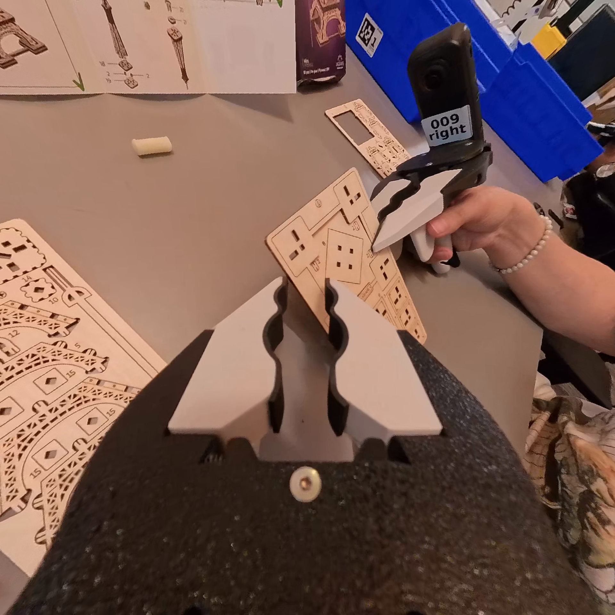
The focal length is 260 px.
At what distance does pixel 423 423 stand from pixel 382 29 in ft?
1.717

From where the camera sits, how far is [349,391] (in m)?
0.073

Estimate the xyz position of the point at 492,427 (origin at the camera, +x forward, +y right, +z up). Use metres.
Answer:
(0.064, 0.046, -0.030)

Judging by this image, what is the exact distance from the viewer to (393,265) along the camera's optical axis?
0.678 ft

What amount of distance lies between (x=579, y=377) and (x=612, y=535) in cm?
30.6

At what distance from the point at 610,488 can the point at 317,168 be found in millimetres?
405

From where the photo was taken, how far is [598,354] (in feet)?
1.597

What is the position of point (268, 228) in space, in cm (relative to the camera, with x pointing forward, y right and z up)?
(22.5, -3.4, 6.9)

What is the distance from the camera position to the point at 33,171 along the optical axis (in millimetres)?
162

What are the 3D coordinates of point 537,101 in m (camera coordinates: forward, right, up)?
(0.527, 0.470, 0.421)

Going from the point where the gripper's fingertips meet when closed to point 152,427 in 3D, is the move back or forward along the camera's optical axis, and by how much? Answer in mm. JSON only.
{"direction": "back", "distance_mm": 89}

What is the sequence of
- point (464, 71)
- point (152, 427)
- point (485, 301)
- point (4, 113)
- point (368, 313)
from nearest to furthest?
point (152, 427)
point (368, 313)
point (4, 113)
point (464, 71)
point (485, 301)

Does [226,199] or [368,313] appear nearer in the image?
[368,313]

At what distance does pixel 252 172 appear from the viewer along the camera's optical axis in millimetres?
238

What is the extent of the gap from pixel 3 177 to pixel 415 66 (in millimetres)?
303

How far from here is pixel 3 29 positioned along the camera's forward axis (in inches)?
6.10

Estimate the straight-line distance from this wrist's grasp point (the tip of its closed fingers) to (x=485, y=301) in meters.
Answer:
0.286

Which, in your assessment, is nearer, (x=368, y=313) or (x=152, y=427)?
(x=152, y=427)

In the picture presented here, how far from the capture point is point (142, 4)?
0.618ft

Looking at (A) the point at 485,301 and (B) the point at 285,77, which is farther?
(A) the point at 485,301

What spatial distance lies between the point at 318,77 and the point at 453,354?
36.1 centimetres

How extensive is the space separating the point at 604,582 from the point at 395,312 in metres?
0.264

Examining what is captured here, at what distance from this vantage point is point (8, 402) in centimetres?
12.2

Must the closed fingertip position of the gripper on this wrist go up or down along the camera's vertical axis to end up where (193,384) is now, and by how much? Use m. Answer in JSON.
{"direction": "down", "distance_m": 0.037}

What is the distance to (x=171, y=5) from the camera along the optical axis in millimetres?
200

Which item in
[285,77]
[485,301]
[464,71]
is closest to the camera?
[464,71]

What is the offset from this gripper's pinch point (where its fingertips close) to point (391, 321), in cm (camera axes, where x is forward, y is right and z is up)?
(5.5, 6.8, -2.5)
